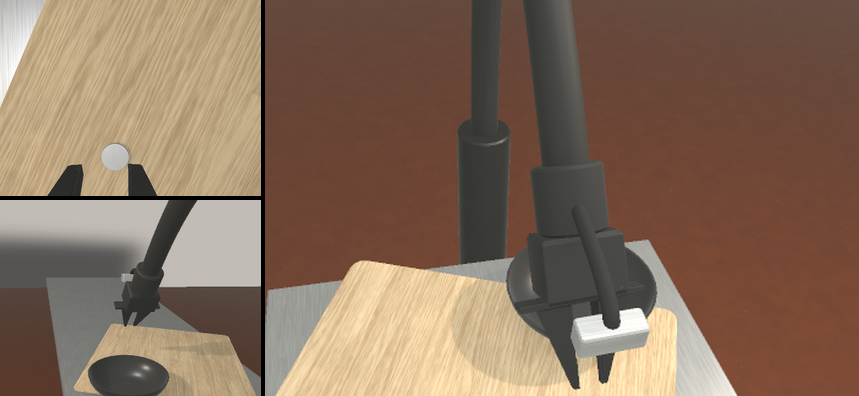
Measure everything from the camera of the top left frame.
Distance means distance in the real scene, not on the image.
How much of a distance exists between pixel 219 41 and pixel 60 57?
0.136 m

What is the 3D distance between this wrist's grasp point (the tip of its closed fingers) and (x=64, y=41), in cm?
12.8

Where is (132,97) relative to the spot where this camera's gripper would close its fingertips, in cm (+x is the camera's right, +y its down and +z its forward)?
(1.4, -3.5, 9.2)

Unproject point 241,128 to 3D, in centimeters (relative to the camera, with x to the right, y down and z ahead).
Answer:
(9.7, 2.7, 21.1)

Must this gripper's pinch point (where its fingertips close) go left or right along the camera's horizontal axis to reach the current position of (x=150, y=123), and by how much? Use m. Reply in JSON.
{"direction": "right", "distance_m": 0.029}

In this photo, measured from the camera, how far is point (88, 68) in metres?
0.207

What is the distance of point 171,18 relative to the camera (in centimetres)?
20.3

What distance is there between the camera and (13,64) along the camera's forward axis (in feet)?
0.680

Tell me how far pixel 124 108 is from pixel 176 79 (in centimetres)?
5.2

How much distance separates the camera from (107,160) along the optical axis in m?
0.212

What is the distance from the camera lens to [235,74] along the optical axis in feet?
0.680

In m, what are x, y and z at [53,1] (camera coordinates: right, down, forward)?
(-0.064, -0.080, 0.202)

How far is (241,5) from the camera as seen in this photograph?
20.2 cm

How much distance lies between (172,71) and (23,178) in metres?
0.162

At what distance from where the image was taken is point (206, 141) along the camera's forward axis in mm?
212

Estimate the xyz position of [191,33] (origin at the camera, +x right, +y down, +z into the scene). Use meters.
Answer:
(0.052, -0.054, 0.204)

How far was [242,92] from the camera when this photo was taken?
20.9cm

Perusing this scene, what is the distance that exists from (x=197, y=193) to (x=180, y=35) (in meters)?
0.138

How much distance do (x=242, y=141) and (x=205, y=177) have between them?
4.5 centimetres

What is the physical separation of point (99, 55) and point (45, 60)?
0.150ft

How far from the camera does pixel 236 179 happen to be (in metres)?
0.215

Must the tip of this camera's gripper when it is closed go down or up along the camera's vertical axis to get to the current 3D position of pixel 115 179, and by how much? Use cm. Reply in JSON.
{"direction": "down", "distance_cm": 3.8}
